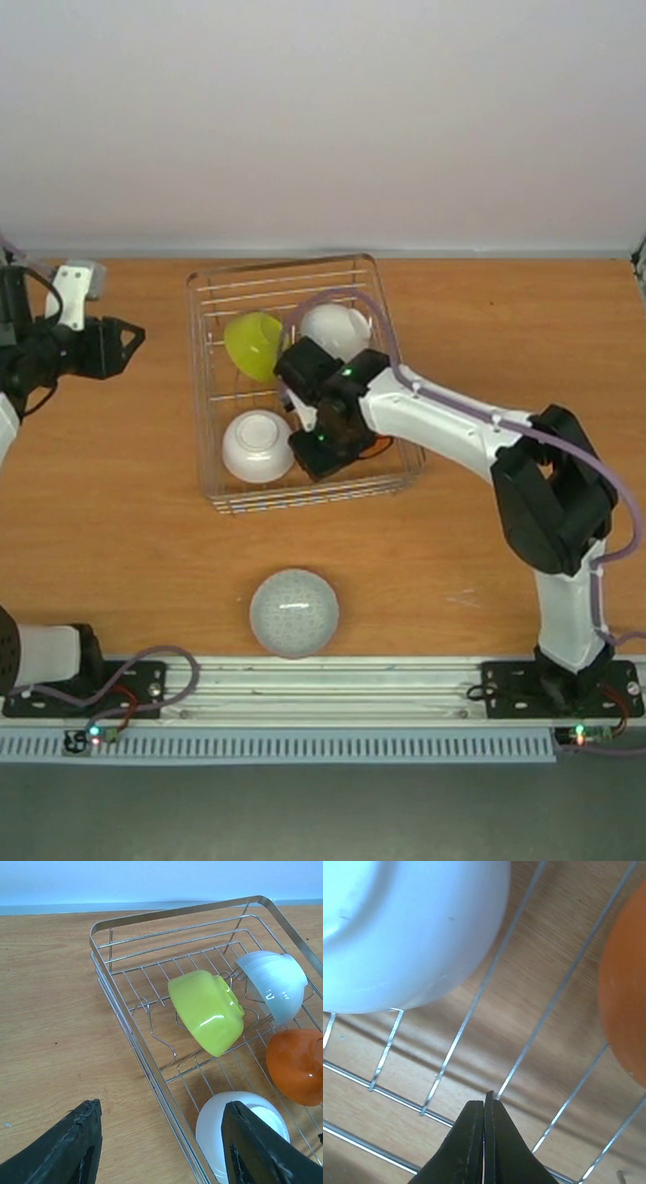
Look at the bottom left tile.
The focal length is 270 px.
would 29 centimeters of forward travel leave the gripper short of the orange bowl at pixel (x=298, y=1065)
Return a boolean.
false
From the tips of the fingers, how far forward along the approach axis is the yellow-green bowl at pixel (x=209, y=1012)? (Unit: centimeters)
The forward offset of the yellow-green bowl at pixel (x=209, y=1012) from the gripper's fingertips along the gripper's pointing direction is 19.0 centimeters.
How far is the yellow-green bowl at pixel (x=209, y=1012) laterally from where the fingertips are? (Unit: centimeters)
Compared with the fingertips, the yellow-green bowl at pixel (x=209, y=1012) sits off to the side by 4.9 centimeters right.
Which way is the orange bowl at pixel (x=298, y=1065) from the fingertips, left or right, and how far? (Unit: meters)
With respect to the gripper tips, the lateral displacement of the orange bowl at pixel (x=298, y=1065) is 0.179 meters right.
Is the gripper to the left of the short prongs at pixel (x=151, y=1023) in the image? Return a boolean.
false
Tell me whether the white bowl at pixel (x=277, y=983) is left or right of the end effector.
From the hand's current position, the white bowl at pixel (x=277, y=983) is to the right.
